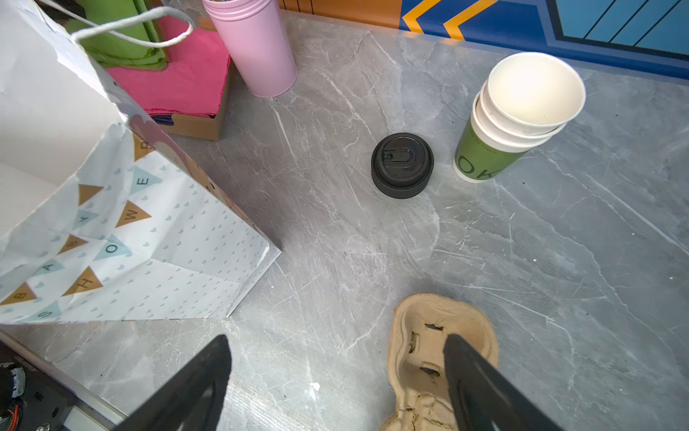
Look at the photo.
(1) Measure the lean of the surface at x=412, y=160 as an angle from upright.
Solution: Approximately 87 deg
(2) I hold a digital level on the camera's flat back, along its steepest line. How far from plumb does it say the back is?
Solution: Approximately 70 deg
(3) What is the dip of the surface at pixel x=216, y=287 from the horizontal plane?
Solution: Approximately 90 deg
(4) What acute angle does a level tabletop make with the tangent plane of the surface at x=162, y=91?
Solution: Approximately 3 deg
